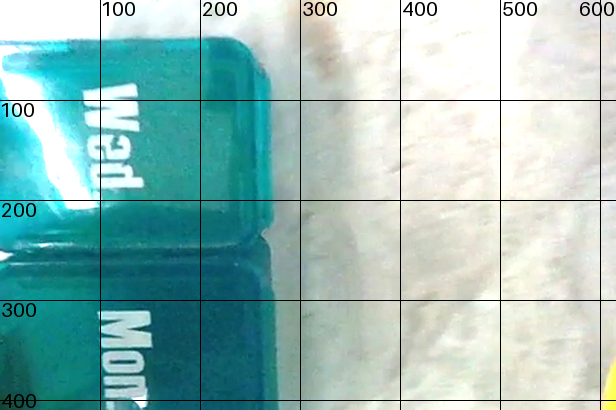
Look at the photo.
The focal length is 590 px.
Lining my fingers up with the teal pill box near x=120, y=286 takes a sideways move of 28 mm to the left.
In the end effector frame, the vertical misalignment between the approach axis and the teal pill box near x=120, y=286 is 21 mm up.
